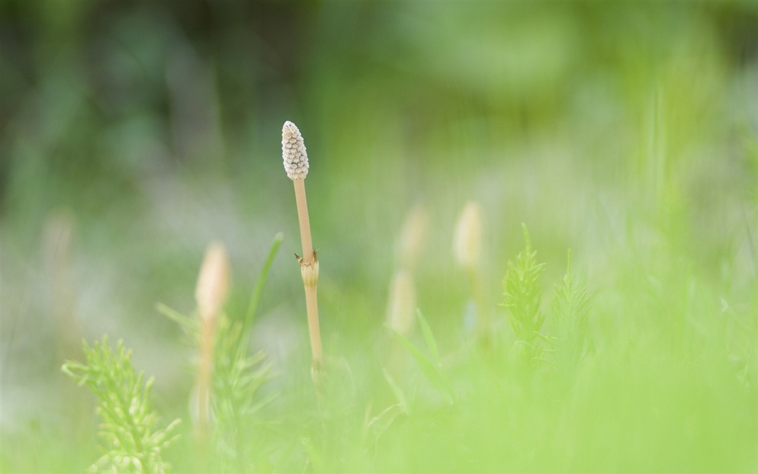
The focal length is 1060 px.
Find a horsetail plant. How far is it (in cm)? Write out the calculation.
Pixel: (309, 252)
Endpoints: (291, 123), (318, 384)
Apparent span = √((318 - 291)² + (384 - 123)²) = 262 px
Physical span ≈ 11.3 cm
Depth = focal length · physical span / apparent span = 1060 · 11.3 / 262 = 45.7 cm
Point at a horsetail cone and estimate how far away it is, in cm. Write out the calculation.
Pixel: (294, 152)
Endpoints: (288, 121), (298, 179)
Apparent span = √((298 - 288)² + (179 - 121)²) = 59 px
Physical span ≈ 2.5 cm
Depth = focal length · physical span / apparent span = 1060 · 2.5 / 59 = 44.9 cm
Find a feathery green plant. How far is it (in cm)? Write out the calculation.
Pixel: (237, 397)
Endpoints: (237, 471), (238, 322)
Apparent span = √((238 - 237)² + (471 - 322)²) = 149 px
Physical span ≈ 7.2 cm
Depth = focal length · physical span / apparent span = 1060 · 7.2 / 149 = 51.2 cm
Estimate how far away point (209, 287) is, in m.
0.504
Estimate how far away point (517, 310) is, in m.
0.475
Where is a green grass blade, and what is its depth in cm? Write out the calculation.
Pixel: (262, 281)
Endpoints: (243, 330), (279, 232)
Apparent span = √((279 - 243)² + (330 - 232)²) = 104 px
Physical span ≈ 5.2 cm
Depth = focal length · physical span / apparent span = 1060 · 5.2 / 104 = 53.0 cm
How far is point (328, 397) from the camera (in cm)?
47.4
